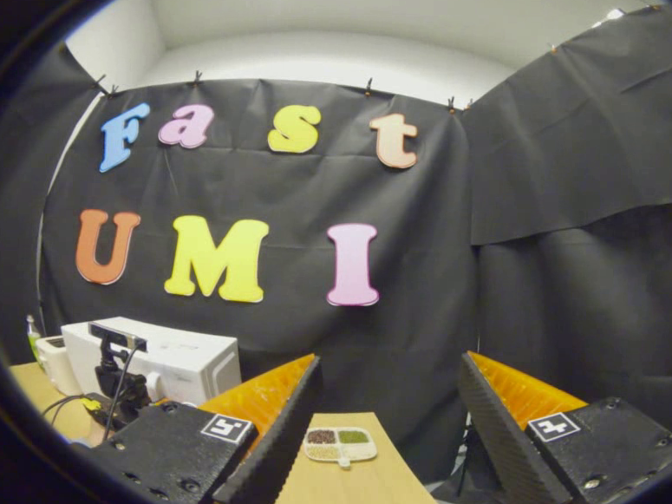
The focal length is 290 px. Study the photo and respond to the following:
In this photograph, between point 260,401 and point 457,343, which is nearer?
point 260,401

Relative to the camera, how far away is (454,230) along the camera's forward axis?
997mm

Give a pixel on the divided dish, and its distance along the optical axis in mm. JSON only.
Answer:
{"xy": [341, 443], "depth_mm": 525}

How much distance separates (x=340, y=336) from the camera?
0.91 metres

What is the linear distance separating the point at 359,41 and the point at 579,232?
196.3 cm

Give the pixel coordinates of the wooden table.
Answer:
[360,494]

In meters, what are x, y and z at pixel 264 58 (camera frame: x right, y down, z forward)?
(-0.452, -1.173, 1.132)

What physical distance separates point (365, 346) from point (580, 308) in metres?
0.70

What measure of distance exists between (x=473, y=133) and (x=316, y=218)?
798 mm

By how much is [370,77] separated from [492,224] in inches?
36.64

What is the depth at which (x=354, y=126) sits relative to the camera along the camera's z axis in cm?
103.3

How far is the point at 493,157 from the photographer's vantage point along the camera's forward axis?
0.87 meters

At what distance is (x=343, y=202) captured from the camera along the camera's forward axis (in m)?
0.98

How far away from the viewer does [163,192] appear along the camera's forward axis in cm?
87.8

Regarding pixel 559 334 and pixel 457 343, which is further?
pixel 457 343

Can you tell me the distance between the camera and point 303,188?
975 millimetres

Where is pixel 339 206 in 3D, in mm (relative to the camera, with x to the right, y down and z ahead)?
(10, -181, 974)

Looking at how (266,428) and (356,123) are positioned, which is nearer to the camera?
(266,428)

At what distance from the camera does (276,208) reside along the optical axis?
949 mm
